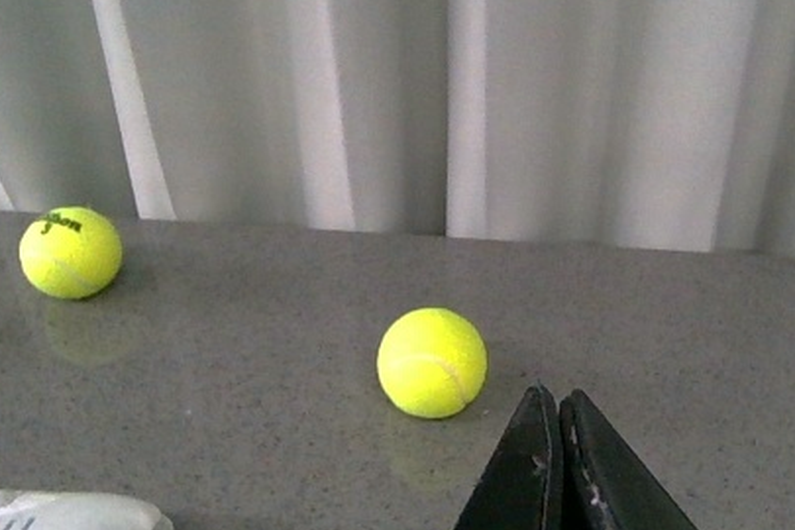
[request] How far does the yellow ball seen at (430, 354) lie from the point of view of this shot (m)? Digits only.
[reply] 0.465
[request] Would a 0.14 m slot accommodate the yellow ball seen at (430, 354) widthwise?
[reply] yes
